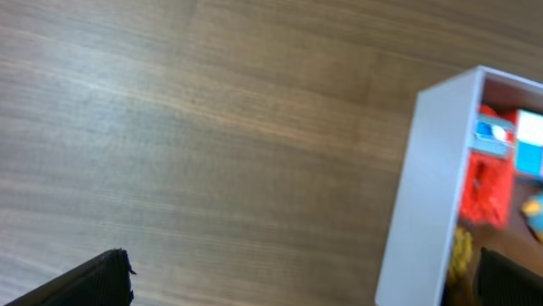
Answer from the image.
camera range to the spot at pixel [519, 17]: 325 mm
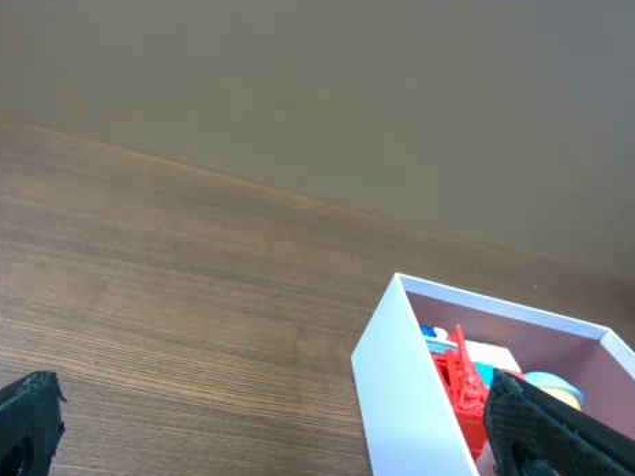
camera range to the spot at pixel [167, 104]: 557 mm
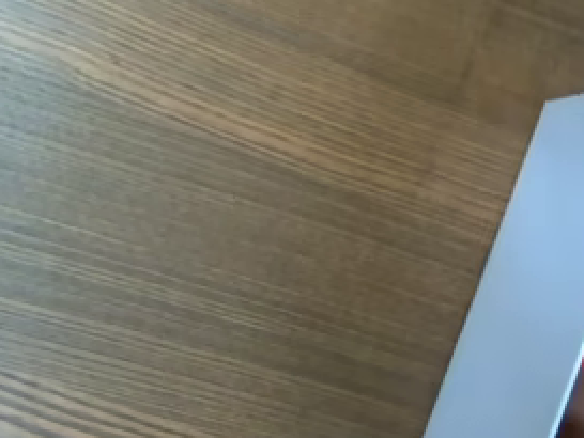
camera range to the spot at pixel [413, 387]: 309 mm
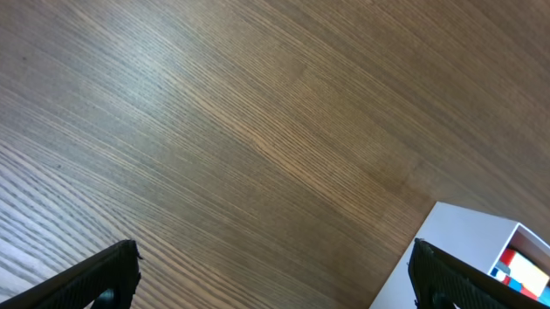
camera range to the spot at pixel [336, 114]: 295 mm
